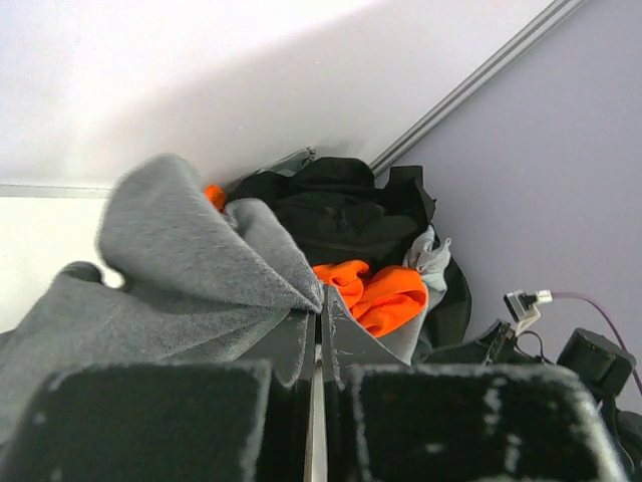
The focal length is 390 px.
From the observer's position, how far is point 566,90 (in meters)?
0.723

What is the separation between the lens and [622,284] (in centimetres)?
68.1

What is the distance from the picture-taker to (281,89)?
2.038 feet

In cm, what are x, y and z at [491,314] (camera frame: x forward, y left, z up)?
(84.2, -35.9, -15.2)

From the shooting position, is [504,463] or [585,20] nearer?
[504,463]

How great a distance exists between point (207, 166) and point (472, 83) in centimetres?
57.6

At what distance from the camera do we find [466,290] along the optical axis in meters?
0.845

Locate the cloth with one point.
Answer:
(192,272)

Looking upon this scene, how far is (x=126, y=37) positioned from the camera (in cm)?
43.5

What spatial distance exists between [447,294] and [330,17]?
1.855ft

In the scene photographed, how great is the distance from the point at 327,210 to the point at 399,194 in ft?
0.532

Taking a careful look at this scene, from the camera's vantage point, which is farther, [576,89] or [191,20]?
[576,89]

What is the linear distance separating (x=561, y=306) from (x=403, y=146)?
48.6cm

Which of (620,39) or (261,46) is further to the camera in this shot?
(620,39)

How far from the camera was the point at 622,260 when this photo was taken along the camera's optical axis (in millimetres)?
679

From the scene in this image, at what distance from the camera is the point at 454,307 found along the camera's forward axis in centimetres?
80.4

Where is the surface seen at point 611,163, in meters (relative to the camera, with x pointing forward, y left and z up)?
(0.682, -0.504, 0.142)

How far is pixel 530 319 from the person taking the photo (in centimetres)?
54.6
